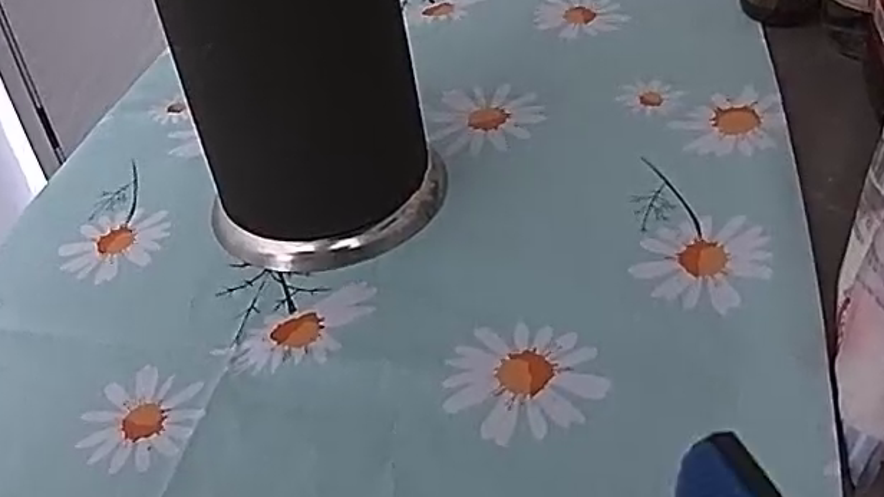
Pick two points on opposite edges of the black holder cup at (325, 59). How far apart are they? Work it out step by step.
True size ≈ 10.1 cm
Endpoints: (185, 98), (406, 38)
Size in pixels = √((406 − 185)² + (98 − 38)²) = 229 px
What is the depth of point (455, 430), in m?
0.31
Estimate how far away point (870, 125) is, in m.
0.39
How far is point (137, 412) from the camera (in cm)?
35.6
